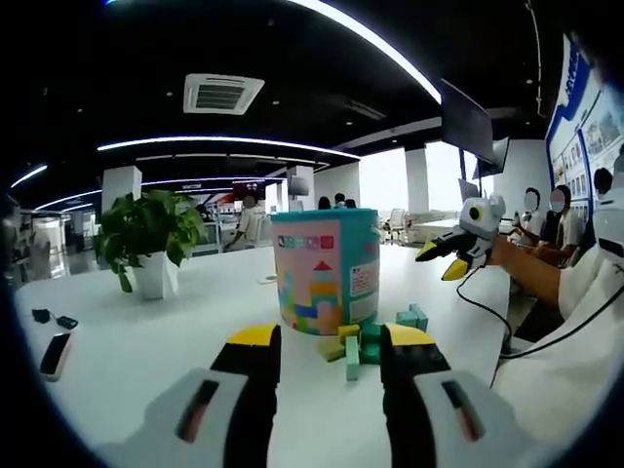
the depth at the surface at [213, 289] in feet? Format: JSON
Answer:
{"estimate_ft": 1.7}
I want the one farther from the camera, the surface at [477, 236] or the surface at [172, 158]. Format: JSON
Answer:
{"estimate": "surface at [172, 158]"}
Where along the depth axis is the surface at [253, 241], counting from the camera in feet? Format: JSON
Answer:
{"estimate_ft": 9.3}
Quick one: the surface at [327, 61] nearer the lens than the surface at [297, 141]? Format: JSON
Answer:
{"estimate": true}
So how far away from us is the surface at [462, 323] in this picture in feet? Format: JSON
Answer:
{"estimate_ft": 1.0}
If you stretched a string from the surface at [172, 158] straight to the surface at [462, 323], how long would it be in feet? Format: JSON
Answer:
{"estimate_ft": 20.8}
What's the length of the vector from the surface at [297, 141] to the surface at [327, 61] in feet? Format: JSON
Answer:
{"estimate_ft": 8.9}
